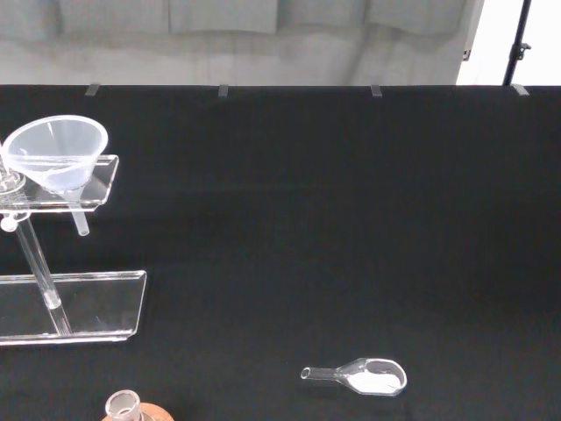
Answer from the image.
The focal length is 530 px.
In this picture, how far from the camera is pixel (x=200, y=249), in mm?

699 millimetres

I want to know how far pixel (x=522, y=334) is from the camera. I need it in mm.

607 millimetres

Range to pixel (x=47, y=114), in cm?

95.1 centimetres

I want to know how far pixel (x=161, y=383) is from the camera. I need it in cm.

55.1 centimetres

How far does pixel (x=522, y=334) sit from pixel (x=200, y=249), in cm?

39.8 centimetres

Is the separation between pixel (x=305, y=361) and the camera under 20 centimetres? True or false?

false

